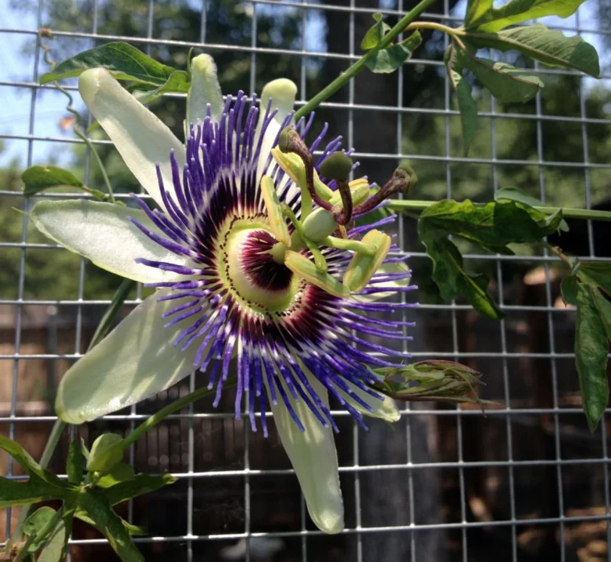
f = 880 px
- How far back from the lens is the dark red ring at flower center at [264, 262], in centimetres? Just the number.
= 17.0
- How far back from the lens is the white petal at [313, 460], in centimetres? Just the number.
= 16.4
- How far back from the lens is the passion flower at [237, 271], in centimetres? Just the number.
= 17.0
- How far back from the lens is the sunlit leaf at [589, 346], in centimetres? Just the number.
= 18.3
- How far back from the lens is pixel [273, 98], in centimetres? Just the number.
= 18.1
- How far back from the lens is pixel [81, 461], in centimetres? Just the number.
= 16.6
